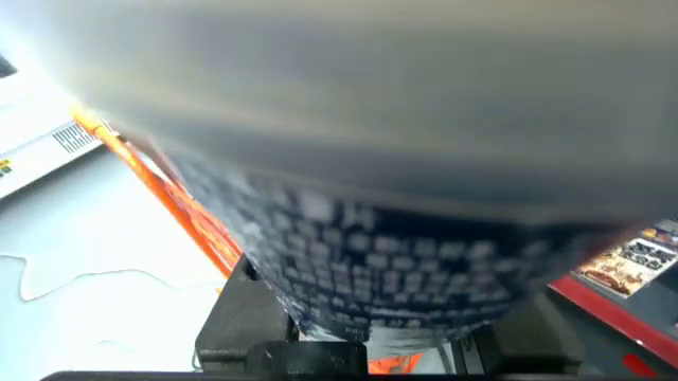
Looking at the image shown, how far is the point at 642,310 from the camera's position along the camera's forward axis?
571 millimetres

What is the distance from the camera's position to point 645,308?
0.57 m

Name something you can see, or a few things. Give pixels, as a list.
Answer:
- can (402, 212)
